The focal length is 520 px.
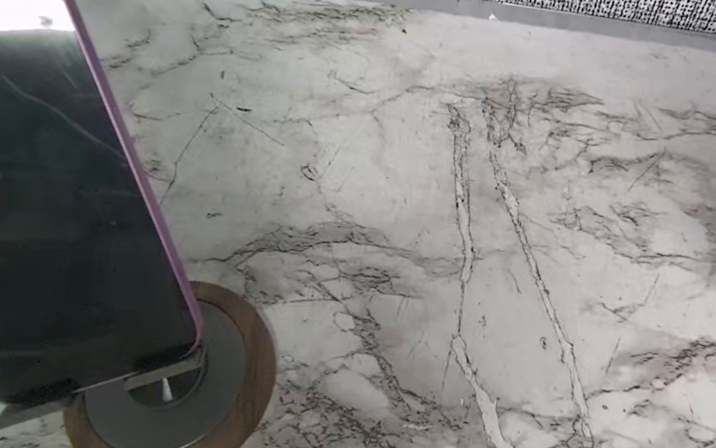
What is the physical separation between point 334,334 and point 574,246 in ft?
0.475

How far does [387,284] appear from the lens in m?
0.289

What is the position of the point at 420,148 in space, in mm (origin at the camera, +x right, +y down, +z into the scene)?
(43, -43, 333)

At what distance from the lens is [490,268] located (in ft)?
0.944

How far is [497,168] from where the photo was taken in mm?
322

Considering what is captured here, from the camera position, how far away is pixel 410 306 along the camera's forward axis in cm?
28.1

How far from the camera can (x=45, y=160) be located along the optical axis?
0.600ft

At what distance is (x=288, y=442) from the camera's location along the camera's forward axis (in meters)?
0.253

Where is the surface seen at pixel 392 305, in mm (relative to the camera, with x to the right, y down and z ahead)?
(21, 42, 282)

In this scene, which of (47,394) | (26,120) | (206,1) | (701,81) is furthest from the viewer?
(206,1)

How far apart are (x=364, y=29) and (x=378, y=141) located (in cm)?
9.5

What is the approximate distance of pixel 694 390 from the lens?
24.2cm

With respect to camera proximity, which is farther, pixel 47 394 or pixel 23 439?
pixel 23 439

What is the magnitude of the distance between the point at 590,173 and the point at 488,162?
0.065 m

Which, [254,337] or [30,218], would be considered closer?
[30,218]

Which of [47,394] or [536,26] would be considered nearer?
[47,394]

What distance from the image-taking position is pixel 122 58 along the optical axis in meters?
0.386

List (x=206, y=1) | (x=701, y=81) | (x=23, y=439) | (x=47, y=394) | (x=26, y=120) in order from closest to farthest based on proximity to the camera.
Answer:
1. (x=26, y=120)
2. (x=47, y=394)
3. (x=23, y=439)
4. (x=701, y=81)
5. (x=206, y=1)

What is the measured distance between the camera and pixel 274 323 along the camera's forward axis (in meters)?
0.284

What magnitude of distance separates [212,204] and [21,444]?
138mm

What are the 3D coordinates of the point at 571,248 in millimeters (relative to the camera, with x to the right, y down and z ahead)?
(127, 14, 289)

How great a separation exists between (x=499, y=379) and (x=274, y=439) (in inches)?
4.46

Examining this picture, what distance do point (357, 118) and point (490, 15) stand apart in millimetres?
151
